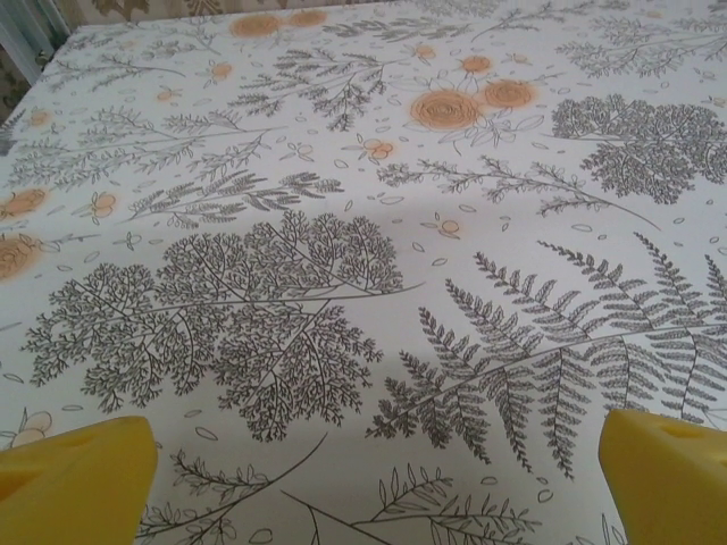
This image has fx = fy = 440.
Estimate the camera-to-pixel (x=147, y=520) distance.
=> About 13.8 cm
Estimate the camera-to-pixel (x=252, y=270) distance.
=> About 19.5 cm
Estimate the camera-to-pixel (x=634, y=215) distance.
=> About 20.2 cm
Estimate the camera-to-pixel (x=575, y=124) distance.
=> About 24.5 cm
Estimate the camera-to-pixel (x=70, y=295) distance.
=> About 19.3 cm
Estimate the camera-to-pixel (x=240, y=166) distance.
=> About 23.9 cm
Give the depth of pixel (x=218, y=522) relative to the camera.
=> About 13.6 cm
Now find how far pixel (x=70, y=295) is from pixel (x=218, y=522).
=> About 12.2 cm
